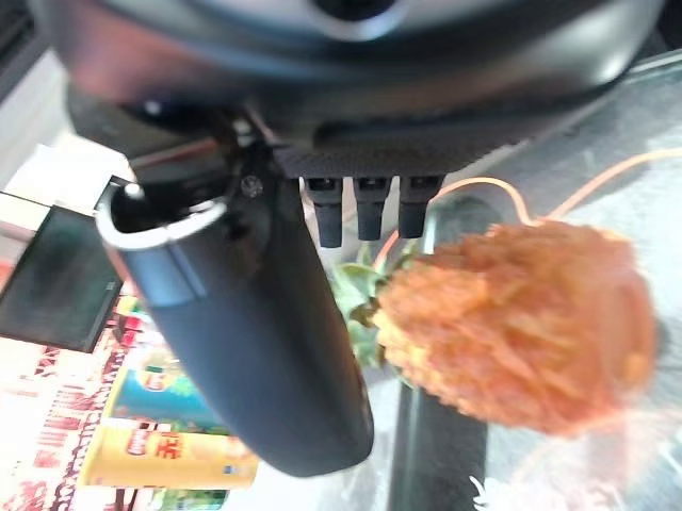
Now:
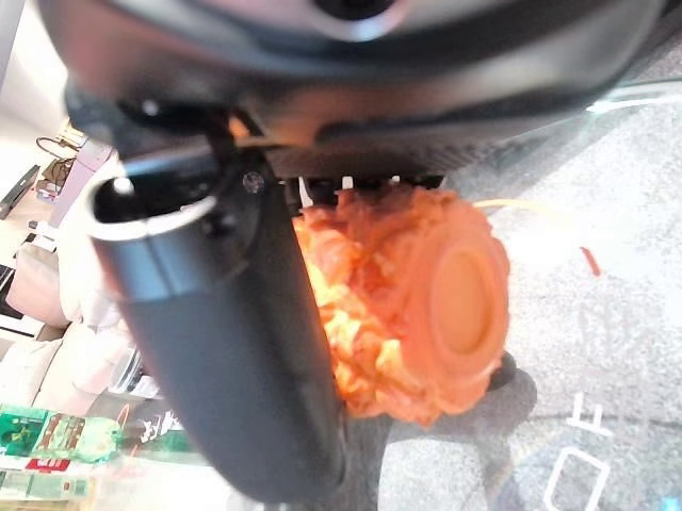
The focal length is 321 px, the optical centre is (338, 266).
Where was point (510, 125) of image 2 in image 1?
on the gripper
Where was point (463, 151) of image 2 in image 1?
on the gripper
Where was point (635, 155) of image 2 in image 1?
out of view
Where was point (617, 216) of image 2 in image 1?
out of view
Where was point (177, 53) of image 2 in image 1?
on the gripper
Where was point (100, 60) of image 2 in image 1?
on the gripper
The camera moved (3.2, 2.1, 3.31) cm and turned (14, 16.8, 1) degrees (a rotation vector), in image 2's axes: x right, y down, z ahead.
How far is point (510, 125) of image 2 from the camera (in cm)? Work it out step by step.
Match in image 1: it moves with the camera, so can't triangulate
Depth ~ 5.8 cm
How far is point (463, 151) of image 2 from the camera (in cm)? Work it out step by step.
Match in image 1: it moves with the camera, so can't triangulate
Depth ~ 6.7 cm
